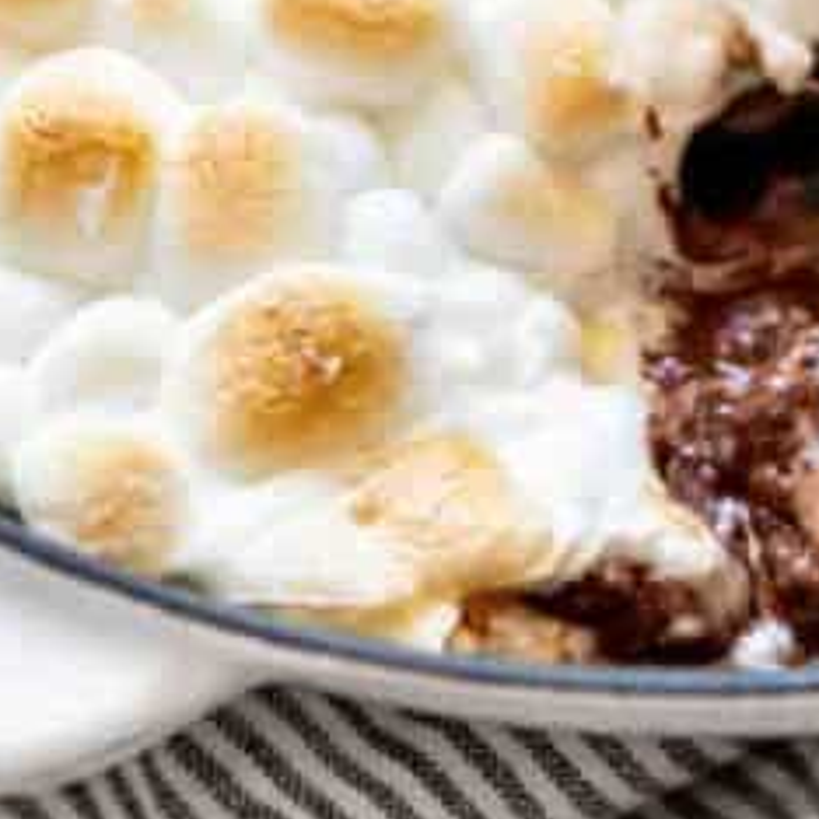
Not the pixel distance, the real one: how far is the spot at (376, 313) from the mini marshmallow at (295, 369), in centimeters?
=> 1.0 centimeters
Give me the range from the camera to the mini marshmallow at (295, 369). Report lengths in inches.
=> 24.6 inches
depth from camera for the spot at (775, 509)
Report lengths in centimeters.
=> 63.6 centimeters
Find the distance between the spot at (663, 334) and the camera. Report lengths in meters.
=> 0.658 meters
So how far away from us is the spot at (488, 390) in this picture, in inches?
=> 25.0 inches
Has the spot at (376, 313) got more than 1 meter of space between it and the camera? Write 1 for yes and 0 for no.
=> 0
